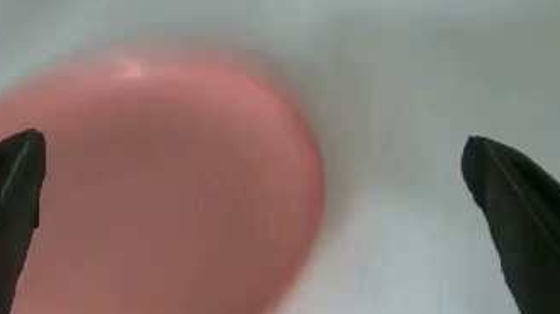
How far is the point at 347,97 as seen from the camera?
0.28 meters

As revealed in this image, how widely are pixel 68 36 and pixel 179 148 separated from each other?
0.14 metres

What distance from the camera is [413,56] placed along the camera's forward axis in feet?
0.96

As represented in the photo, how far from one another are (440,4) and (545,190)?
23.3 cm

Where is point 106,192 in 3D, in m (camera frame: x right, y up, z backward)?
(-0.084, -0.017, -0.257)

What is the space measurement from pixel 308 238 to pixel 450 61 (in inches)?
4.84

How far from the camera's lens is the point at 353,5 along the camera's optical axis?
32.7 centimetres

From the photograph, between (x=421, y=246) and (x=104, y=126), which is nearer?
(x=421, y=246)

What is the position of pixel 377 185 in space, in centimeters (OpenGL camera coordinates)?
(4.0, -1.3, -24.5)

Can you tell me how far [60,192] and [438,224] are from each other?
0.17 meters

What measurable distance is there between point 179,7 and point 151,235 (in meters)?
0.17

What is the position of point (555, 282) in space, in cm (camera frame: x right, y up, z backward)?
(4.5, -2.1, -9.6)

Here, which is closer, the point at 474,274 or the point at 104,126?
the point at 474,274

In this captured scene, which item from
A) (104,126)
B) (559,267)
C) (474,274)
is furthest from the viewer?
(104,126)

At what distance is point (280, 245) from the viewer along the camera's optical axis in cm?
23.0

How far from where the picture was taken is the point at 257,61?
12.14 inches

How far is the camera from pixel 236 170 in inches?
10.07

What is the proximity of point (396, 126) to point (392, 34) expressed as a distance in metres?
0.07

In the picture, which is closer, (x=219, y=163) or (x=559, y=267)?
(x=559, y=267)

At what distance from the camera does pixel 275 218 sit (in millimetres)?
238

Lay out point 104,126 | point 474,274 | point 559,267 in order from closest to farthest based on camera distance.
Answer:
point 559,267
point 474,274
point 104,126

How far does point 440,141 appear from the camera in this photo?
0.843 ft

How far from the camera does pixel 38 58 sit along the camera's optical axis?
0.34 metres
